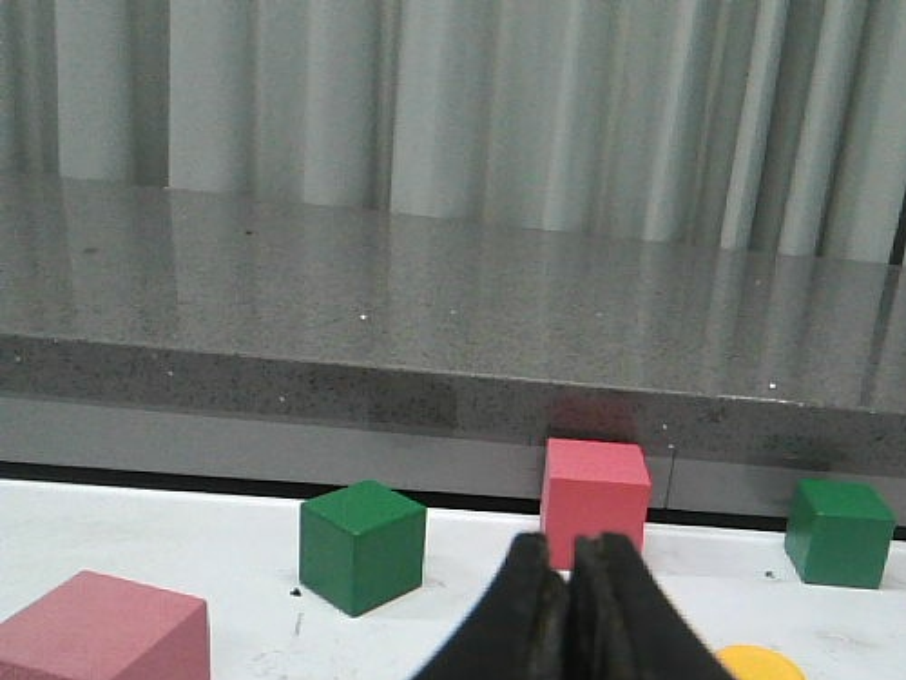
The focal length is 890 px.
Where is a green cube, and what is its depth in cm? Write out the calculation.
Position in the image: (359, 534)
Edge pixels: (362, 481), (362, 612)
Size in pixels = 612 - 481 = 131 px
Real size ~ 7.2 cm
Distance from the camera = focal length * real size / size in pixels = 890 * 7.2 / 131 = 48.9 cm
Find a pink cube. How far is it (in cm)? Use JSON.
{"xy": [106, 657], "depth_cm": 32.0}
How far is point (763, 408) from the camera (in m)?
0.57
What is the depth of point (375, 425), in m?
0.57
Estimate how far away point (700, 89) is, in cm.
107.5
